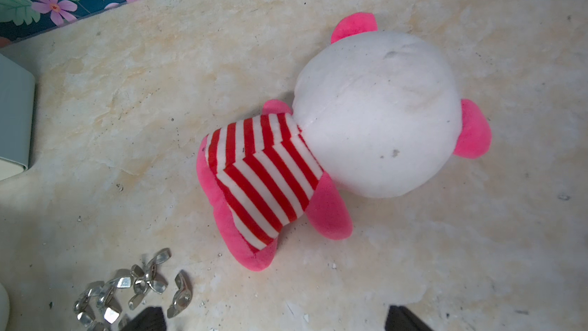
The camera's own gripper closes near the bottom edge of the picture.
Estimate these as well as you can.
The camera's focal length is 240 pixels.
- the striped plush near <358, 125> horizontal side vs hand: Right
- Vertical direction from the gripper's centerline to the striped plush near <358, 125> in wrist view: Up
- gripper advance to level with the striped plush near <358, 125>: 3 inches
